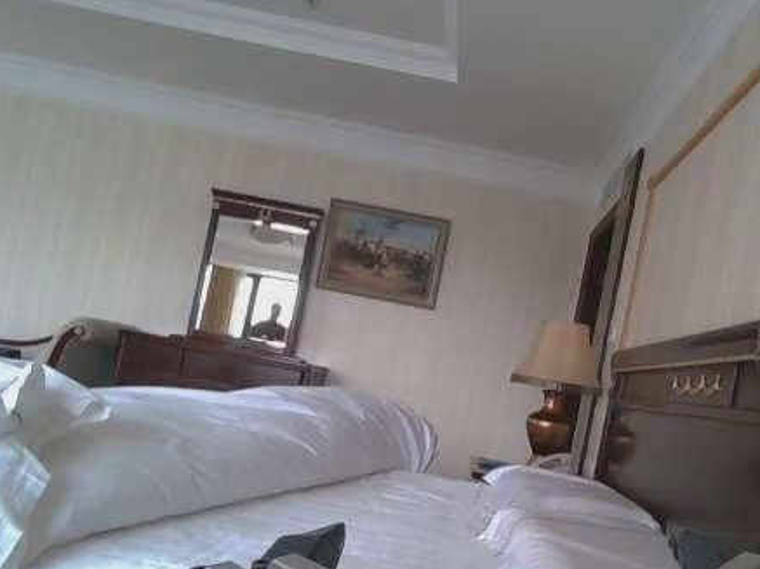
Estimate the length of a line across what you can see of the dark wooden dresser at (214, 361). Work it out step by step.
True size ≈ 116.8 cm
Edge pixels: (118, 358), (316, 366)
Apparent size = √((316 − 118)² + (366 − 358)²) = 198 px
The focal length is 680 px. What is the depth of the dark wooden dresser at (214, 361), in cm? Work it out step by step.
Distance from the camera = focal length × true size ÷ apparent size = 680 × 116.8 ÷ 198 = 401.1 cm
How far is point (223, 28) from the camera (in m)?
3.53
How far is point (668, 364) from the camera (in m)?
2.07
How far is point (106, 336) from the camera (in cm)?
393.9
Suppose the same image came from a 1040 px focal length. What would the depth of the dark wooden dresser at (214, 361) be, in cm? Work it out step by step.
Distance from the camera = focal length × true size ÷ apparent size = 1040 × 116.8 ÷ 198 = 613.5 cm
